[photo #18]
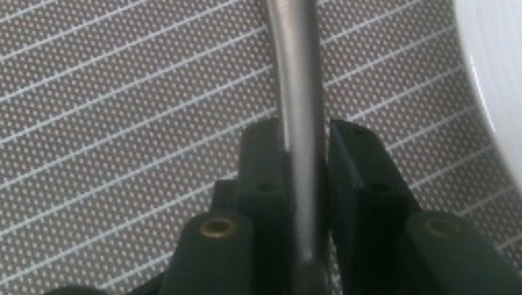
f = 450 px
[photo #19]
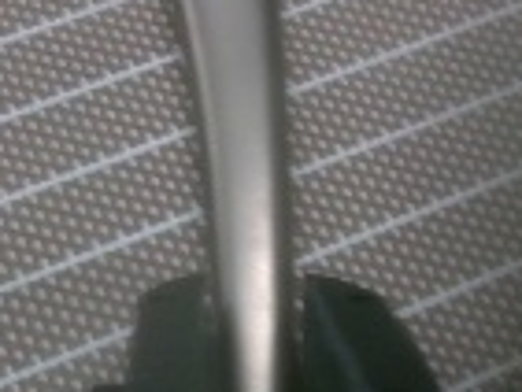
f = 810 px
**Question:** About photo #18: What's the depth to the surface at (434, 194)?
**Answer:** 128 mm.

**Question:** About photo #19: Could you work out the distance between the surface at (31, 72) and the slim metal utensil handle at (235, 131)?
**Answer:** 37 mm.

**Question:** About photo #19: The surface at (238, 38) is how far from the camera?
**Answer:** 111 mm.

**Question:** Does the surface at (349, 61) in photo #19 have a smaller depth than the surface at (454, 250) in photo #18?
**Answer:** No.

